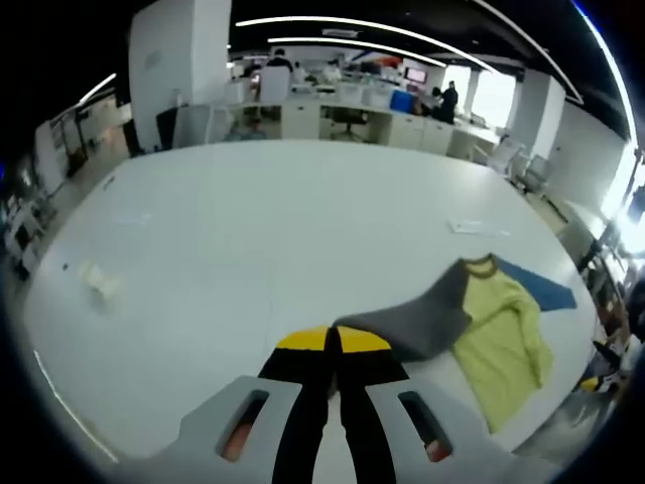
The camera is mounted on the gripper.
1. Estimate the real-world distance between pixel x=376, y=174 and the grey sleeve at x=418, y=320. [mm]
My estimate is 525 millimeters.
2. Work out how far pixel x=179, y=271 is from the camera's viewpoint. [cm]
It's about 35.1 centimeters away.
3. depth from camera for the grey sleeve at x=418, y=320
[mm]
I'd estimate 311 millimeters.
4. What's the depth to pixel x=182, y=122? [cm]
Its depth is about 92.7 centimeters.
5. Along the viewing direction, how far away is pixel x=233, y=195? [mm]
I'd estimate 554 millimeters.
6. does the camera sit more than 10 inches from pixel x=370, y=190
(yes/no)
Yes
